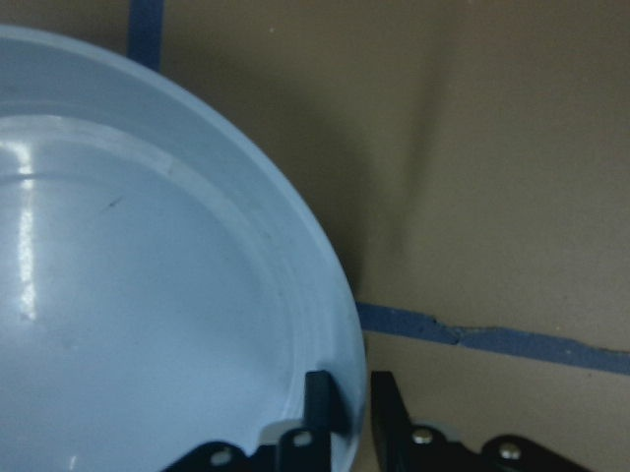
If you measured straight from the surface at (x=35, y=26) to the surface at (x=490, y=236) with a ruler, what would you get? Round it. ~15 cm
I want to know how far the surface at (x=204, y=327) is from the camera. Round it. ~16 cm
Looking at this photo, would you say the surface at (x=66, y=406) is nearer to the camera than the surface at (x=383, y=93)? Nope
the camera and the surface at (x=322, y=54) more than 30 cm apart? Nope
